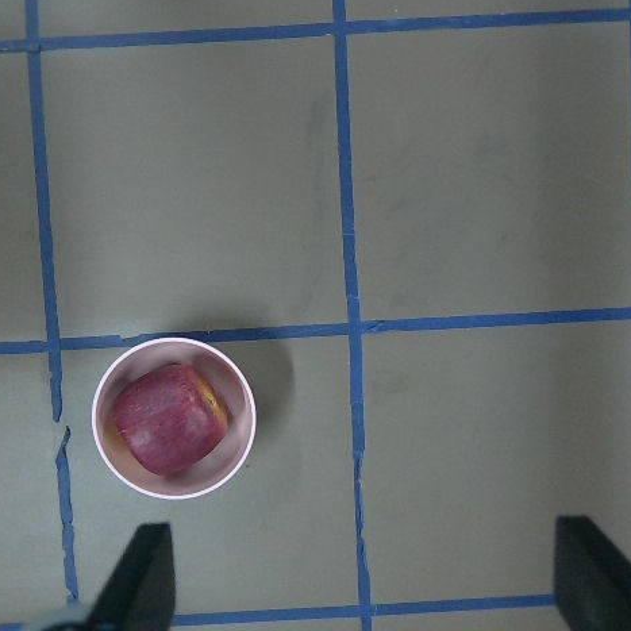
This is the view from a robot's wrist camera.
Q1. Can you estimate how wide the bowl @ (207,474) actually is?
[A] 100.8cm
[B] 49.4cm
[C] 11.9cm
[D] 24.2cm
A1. C

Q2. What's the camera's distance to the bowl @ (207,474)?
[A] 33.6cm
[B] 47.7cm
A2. B

